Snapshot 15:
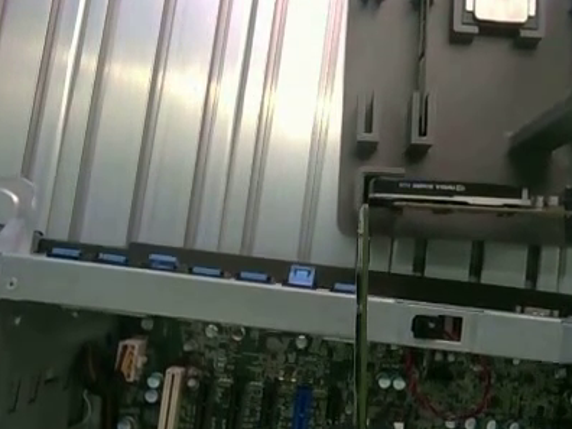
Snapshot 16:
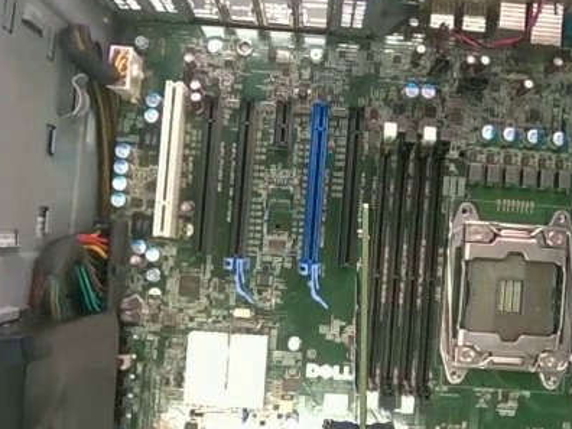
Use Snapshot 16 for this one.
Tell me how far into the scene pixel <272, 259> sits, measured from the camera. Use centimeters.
Approximately 32.6 cm.
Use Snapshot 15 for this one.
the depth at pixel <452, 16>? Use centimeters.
39.0 cm from the camera.
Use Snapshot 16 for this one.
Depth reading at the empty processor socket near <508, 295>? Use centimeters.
I'd say 31.5 cm.
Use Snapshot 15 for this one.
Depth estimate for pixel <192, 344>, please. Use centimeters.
Roughly 36.4 cm from the viewpoint.
